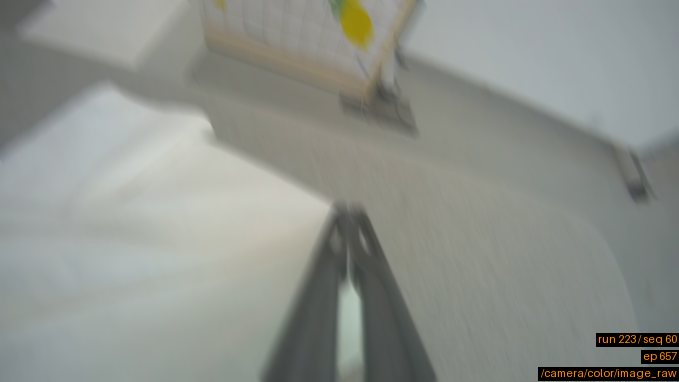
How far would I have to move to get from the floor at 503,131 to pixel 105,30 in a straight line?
Approx. 117.3 cm.
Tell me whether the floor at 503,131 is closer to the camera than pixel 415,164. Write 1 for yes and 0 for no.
0
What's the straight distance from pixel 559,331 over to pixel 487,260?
Approx. 9.7 cm.
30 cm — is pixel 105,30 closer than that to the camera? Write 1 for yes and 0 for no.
0
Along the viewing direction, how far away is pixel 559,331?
Approx. 23.7 cm.
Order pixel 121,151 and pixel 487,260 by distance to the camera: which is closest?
Pixel 121,151.
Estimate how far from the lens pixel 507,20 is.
Approx. 71.2 cm.
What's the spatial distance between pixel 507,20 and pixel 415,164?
Approx. 73.8 cm.
